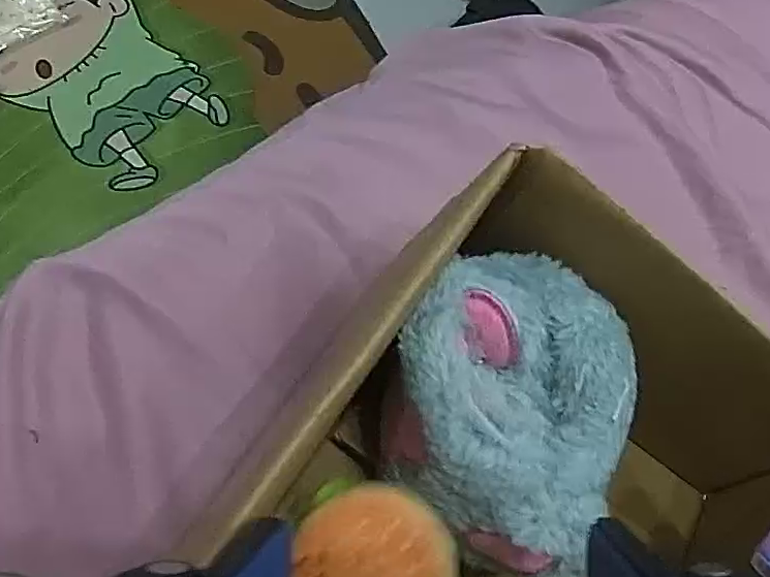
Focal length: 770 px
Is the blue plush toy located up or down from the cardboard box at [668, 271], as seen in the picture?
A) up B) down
B

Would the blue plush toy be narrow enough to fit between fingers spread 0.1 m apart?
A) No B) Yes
B

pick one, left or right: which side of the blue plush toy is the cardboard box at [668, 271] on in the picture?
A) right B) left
A

